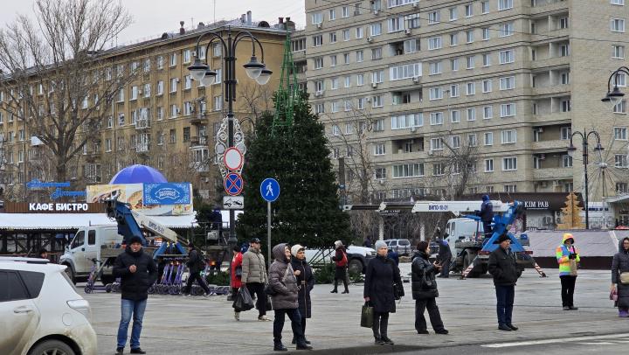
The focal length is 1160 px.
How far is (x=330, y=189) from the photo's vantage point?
127 feet

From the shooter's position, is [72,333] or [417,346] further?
[417,346]

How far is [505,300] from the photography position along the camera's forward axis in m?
20.1

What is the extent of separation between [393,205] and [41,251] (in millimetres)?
19823

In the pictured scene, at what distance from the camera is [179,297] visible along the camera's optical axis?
33.3 meters

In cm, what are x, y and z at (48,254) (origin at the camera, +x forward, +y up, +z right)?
(4912, -323, -1123)

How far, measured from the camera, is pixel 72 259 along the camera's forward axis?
4341 cm

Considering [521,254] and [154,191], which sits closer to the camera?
[521,254]

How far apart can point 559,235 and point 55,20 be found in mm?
29700

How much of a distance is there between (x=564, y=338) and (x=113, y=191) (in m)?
39.4

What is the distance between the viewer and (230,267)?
3022 cm

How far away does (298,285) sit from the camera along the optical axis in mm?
17625

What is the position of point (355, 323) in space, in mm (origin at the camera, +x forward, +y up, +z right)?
(22297, -2804, 778)

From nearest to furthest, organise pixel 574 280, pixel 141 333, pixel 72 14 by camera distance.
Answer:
pixel 141 333 → pixel 574 280 → pixel 72 14

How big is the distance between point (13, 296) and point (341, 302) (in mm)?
18133

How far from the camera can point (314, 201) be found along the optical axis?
38.1 metres

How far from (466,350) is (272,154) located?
2155 cm

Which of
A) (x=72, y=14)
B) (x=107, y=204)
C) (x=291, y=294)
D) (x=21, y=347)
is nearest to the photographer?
(x=21, y=347)

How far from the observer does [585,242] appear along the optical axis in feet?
168

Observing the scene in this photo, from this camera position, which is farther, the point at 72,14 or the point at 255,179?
the point at 72,14

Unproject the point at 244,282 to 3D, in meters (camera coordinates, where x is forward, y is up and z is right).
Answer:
(22.83, -2.07, -1.38)

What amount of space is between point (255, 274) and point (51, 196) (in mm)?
49168

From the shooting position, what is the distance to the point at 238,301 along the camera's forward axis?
74.4 feet
